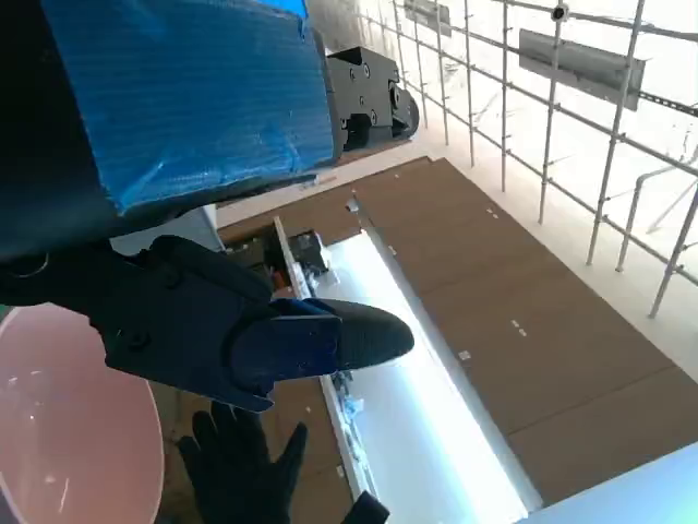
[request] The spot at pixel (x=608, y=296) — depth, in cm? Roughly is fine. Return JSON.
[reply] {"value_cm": 260}
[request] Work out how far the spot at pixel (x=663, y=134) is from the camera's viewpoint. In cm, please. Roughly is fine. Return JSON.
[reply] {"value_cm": 239}
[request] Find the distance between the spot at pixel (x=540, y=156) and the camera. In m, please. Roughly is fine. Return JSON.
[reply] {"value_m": 3.26}
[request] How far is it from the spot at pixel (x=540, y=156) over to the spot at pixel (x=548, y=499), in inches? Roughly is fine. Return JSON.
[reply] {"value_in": 97}
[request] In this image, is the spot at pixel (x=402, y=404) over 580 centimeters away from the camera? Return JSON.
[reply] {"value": false}
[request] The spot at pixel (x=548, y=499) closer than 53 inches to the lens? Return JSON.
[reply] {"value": false}
